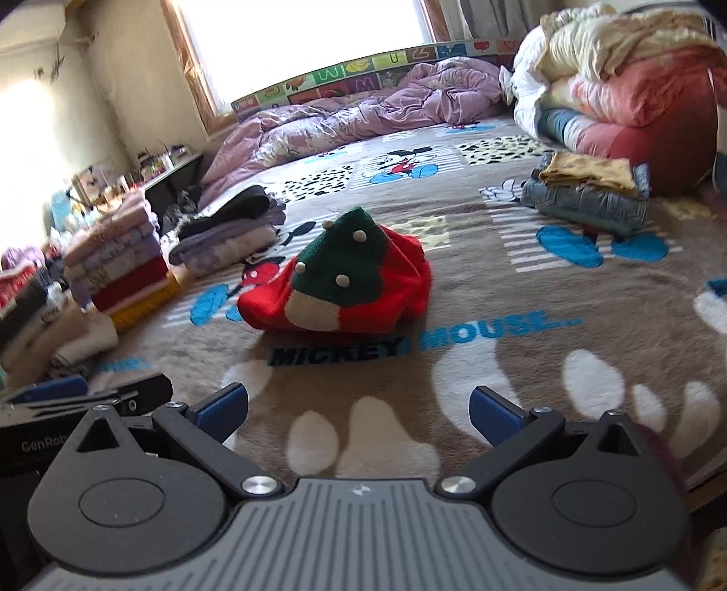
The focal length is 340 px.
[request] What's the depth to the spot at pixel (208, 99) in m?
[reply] Depth: 1.683 m.
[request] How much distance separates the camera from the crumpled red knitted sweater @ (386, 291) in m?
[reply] Maybe 0.334 m.
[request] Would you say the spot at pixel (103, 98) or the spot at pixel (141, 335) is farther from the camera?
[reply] The spot at pixel (103, 98), I'd say.
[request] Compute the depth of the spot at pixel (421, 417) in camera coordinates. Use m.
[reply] Roughly 0.301 m from the viewpoint.
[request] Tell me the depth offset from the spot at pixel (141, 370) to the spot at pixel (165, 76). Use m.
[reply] The spot at pixel (165, 76) is farther by 1.080 m.
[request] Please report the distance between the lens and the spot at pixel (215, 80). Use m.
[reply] 1.645 m, roughly.
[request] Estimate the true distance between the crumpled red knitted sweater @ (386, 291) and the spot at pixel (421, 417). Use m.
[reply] Straight line: 0.126 m.
